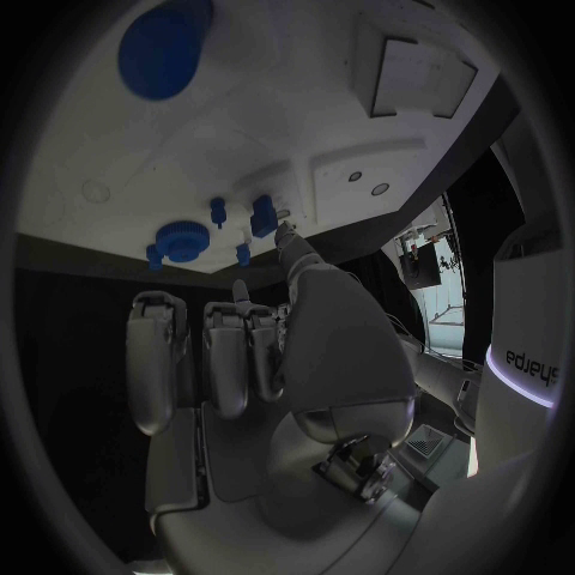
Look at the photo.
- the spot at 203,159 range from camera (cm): 8.7
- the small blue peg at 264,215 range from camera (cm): 13.0
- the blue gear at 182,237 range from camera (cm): 14.2
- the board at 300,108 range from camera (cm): 7.2
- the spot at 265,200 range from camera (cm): 13.1
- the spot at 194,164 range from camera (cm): 8.8
